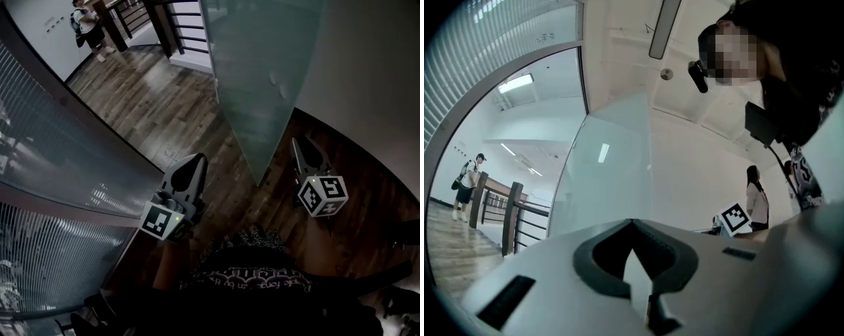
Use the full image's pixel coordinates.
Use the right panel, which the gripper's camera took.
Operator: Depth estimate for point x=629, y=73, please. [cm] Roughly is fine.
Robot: Estimated at 175 centimeters.
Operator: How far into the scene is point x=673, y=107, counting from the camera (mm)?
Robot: Point x=673, y=107 sits about 2383 millimeters away.
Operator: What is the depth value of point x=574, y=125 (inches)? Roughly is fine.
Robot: 72 inches or so.
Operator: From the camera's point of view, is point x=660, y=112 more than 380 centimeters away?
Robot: no
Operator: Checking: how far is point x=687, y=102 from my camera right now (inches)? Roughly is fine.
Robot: It's about 87 inches away.
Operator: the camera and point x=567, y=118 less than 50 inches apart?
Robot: no
